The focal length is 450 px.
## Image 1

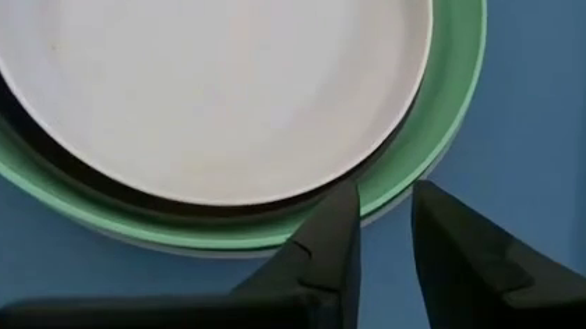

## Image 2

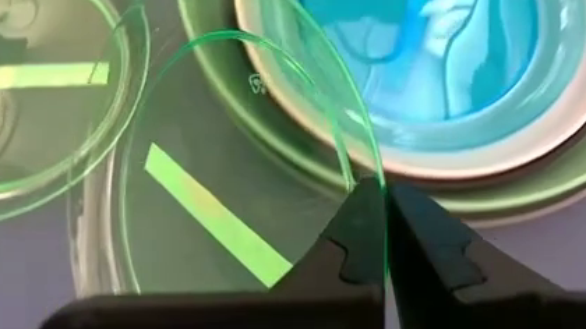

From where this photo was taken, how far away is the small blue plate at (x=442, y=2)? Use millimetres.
That's 224 millimeters.
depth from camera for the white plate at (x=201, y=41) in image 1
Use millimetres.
The camera is 208 millimeters from the white plate at (x=201, y=41) in image 1.
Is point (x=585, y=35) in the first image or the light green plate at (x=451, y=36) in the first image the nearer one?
Going with the light green plate at (x=451, y=36) in the first image.
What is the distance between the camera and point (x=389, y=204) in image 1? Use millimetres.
195 millimeters from the camera.
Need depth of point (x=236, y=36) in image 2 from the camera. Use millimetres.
Close to 203 millimeters.
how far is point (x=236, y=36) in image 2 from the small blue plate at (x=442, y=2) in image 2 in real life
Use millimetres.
Just about 109 millimeters.
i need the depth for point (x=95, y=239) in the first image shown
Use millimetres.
The depth is 200 millimeters.
